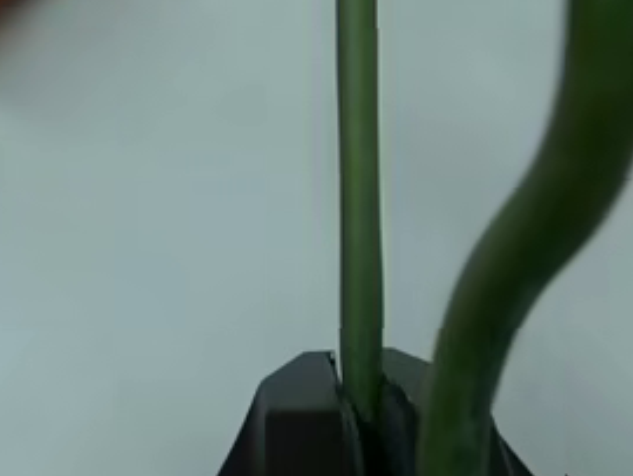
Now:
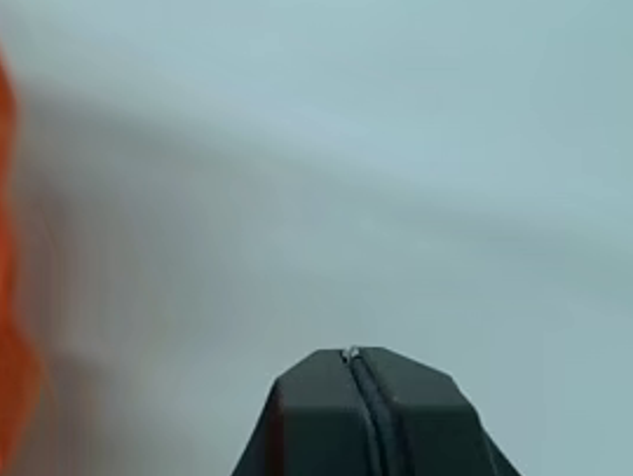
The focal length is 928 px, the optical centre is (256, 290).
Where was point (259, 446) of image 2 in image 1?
on the gripper
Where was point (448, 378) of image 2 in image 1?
on the gripper
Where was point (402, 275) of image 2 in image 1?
out of view
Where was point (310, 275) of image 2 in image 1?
out of view
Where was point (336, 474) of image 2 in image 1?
on the gripper
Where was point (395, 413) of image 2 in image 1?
on the gripper
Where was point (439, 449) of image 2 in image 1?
on the gripper
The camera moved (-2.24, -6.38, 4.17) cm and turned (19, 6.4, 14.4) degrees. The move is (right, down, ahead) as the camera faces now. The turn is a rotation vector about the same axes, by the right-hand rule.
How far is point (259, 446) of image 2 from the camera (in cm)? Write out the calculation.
Same point in image 1: it moves with the camera, so can't triangulate
Estimated depth: about 7.7 cm
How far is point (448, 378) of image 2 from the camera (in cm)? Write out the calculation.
Same point in image 1: it moves with the camera, so can't triangulate
Estimated depth: about 8.2 cm
